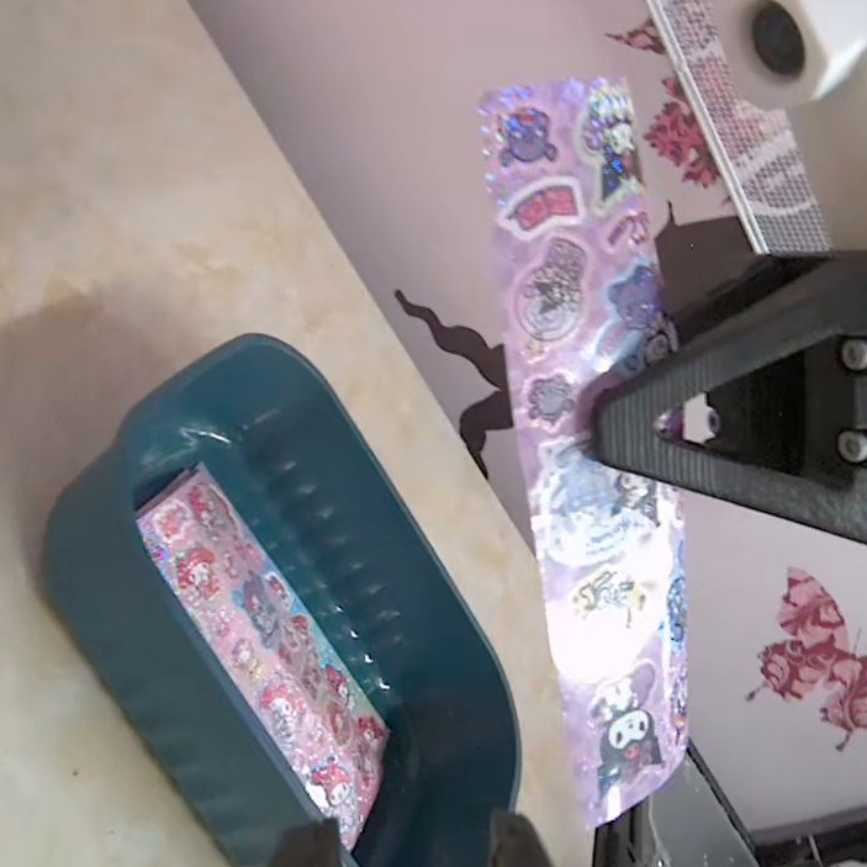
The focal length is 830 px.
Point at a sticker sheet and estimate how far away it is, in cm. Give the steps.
Location: (590, 324)
Edge pixels: (551, 85), (653, 790)
Apparent size = sqrt((653 - 551)^2 + (790 - 85)^2) = 712 px
True size: about 17.1 cm
Distance = focal length * true size / apparent size = 830 * 17.1 / 712 = 19.9 cm
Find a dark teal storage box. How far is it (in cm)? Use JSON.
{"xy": [244, 417], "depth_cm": 41.5}
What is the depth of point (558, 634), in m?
0.204
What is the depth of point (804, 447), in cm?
22.5
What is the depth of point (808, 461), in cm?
21.4
